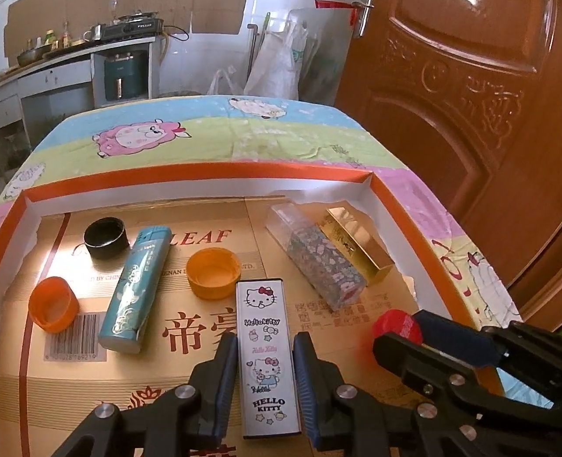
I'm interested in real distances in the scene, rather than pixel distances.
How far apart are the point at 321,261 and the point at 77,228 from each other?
0.575 feet

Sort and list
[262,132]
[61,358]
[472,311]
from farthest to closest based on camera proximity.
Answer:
1. [262,132]
2. [472,311]
3. [61,358]

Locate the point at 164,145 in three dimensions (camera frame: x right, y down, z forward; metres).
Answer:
(-0.128, -0.098, 0.273)

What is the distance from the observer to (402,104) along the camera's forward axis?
24.98 inches

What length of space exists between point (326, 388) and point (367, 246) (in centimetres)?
11.2

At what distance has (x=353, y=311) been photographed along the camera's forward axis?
152 mm

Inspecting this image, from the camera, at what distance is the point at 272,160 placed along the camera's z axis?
275 millimetres

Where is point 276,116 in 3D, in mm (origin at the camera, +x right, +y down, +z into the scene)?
(-5, -174, 392)

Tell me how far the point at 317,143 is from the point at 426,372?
30.0 cm

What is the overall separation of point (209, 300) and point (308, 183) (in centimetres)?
12.7

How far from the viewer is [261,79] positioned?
47.87 inches

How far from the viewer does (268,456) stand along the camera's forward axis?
0.09 metres

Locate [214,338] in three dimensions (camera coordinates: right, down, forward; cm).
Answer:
(-3.3, 5.4, 12.2)

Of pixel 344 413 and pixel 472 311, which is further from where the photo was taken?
pixel 472 311

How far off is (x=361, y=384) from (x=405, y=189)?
248 millimetres

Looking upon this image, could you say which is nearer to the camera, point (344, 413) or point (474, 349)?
point (344, 413)

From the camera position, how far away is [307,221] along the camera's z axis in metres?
0.17

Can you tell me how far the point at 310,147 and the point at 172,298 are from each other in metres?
0.25

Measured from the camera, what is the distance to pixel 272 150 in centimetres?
29.4

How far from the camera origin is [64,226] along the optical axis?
0.16 m

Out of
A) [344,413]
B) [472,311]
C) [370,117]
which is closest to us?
[344,413]

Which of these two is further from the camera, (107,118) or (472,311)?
(107,118)

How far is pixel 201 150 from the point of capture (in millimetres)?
270
